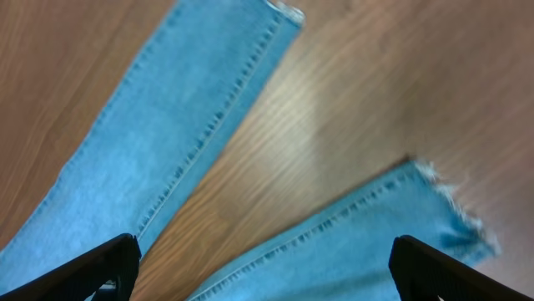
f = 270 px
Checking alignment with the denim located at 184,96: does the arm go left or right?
left
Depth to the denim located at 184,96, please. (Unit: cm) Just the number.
33.6
